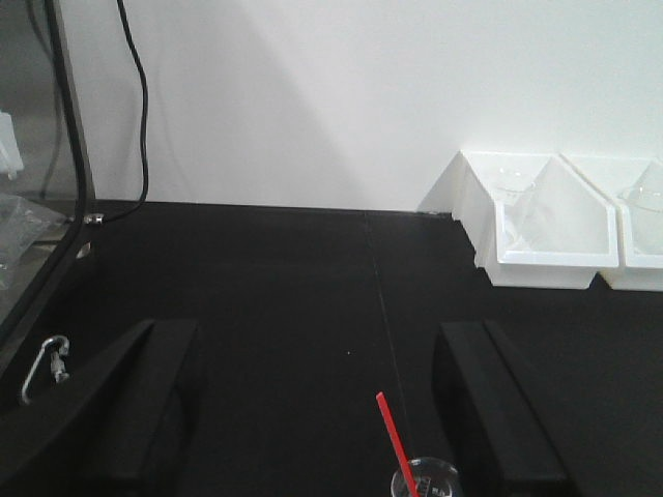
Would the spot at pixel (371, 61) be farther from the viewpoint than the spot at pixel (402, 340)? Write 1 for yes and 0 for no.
1
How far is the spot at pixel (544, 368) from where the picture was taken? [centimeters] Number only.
56.2
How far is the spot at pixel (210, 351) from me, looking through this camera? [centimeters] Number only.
55.9
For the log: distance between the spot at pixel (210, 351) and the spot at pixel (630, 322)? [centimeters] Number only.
50.7
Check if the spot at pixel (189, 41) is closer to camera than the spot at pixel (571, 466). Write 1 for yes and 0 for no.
0
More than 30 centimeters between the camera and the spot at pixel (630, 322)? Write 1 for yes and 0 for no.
1
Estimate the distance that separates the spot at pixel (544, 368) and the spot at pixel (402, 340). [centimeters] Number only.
15.4
